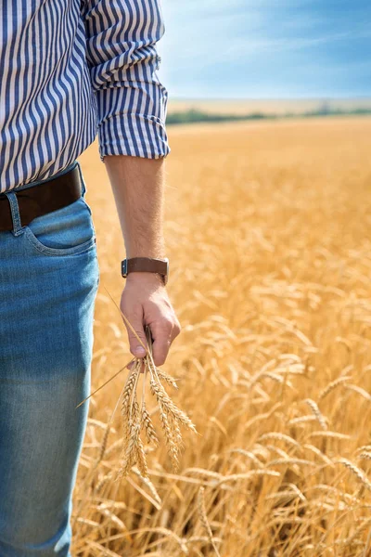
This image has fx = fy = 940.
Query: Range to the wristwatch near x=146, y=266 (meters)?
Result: 1.353 m
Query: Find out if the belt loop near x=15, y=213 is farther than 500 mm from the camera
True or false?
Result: True
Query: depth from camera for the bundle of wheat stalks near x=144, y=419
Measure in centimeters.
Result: 121.2 cm
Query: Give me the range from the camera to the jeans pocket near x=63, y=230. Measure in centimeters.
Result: 130.0 cm
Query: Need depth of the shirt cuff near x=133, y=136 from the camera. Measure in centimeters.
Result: 135.2 cm
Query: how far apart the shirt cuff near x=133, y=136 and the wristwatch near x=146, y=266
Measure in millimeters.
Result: 188 mm
